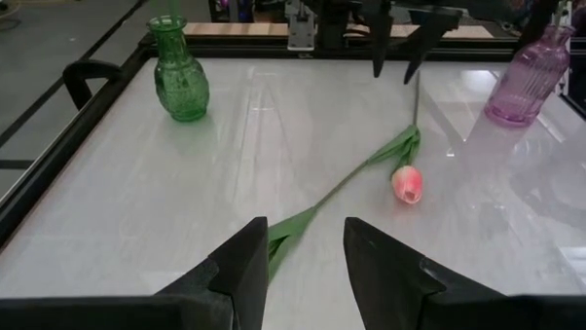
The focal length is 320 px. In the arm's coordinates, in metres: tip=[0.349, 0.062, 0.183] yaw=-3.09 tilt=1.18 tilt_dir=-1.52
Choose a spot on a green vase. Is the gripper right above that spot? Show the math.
Green vase: at (182, 86)
Where the gripper would land: below the picture
Gap right in the picture: about -0.141 m
Gap up in the picture: about 0.334 m
Picture right, in the arm's axes = (cos(yaw), sin(yaw)) = (cos(-3.09), sin(-3.09)) = (-0.999, -0.052)
Picture up, in the arm's axes = (-sin(yaw), cos(yaw)) = (0.052, -0.999)
Move = gap right * picture right + gap up * picture up = -0.141 * (-0.999, -0.052) + 0.334 * (0.052, -0.999) = (0.158, -0.326) m
Target = tip + move = (0.349, 0.062) + (0.158, -0.326) = (0.507, -0.264) m
Distance to move = sqrt(0.158^2 + (-0.326)^2) = 0.362 m
Lined up (within 0.02 m)? 0.362 >= 0.02, so no
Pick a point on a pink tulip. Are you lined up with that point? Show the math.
Pink tulip: at (407, 175)
Where the gripper would land: below the picture
Gap right in the picture: about 0.129 m
Gap up in the picture: about 0.188 m
Picture right, in the arm's axes = (cos(yaw), sin(yaw)) = (cos(-3.09), sin(-3.09)) = (-0.999, -0.052)
Picture up, in the arm's axes = (-sin(yaw), cos(yaw)) = (0.052, -0.999)
Move = gap right * picture right + gap up * picture up = 0.129 * (-0.999, -0.052) + 0.188 * (0.052, -0.999) = (-0.119, -0.195) m
Target = tip + move = (0.349, 0.062) + (-0.119, -0.195) = (0.230, -0.133) m
Distance to move = sqrt((-0.119)^2 + (-0.195)^2) = 0.228 m
Lined up (within 0.02 m)? 0.228 >= 0.02, so no
